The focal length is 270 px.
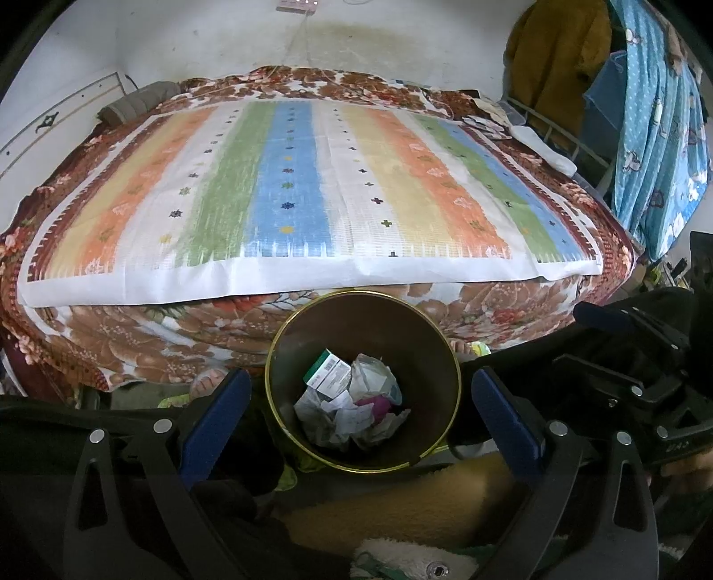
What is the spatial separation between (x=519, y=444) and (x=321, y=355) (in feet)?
1.385

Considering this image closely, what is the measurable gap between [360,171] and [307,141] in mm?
187

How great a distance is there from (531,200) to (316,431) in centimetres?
75.1

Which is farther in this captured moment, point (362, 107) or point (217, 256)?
point (362, 107)

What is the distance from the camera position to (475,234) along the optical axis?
1.444 ft

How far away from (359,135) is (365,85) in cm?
64.8

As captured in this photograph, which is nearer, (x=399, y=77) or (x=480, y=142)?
(x=480, y=142)

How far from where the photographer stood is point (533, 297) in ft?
1.642

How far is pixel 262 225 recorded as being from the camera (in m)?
0.362

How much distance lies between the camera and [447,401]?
33.6 cm

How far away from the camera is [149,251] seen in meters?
0.304

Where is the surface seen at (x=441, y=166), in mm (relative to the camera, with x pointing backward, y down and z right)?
(-612, -322, 202)

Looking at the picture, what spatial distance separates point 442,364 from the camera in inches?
14.64

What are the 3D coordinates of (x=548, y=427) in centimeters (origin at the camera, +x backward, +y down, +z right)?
(-6.4, 4.2, 5.9)

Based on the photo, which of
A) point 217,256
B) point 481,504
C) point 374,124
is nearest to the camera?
point 481,504

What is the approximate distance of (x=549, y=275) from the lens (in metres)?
0.466

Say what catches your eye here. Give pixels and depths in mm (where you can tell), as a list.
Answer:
- trash [351, 410]: 417 mm
- bin [427, 348]: 399 mm
- bed [111, 348]
- small box [327, 372]: 461 mm

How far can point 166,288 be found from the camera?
30.0 centimetres
